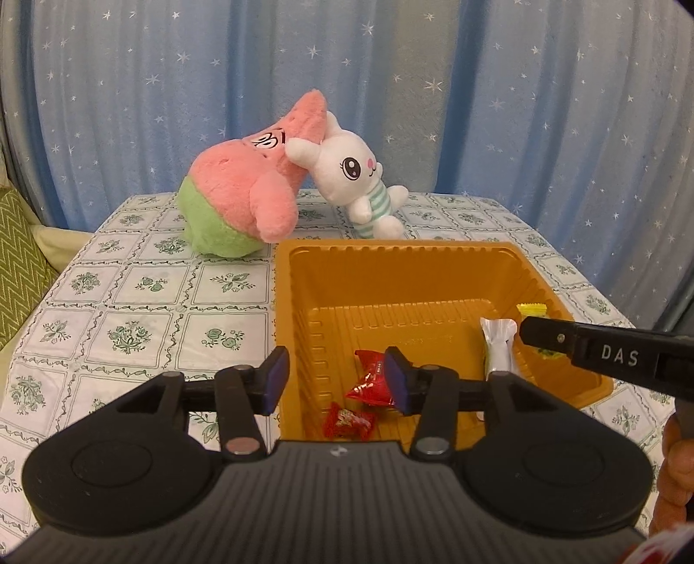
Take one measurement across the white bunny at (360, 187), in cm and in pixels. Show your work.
Real span ≈ 16.1 cm
Edge pixels: (320, 144), (404, 234)
Span in pixels = √((404 - 320)² + (234 - 144)²) = 123 px
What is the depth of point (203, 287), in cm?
34.2
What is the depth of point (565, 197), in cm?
67.9
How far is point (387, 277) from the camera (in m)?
0.325
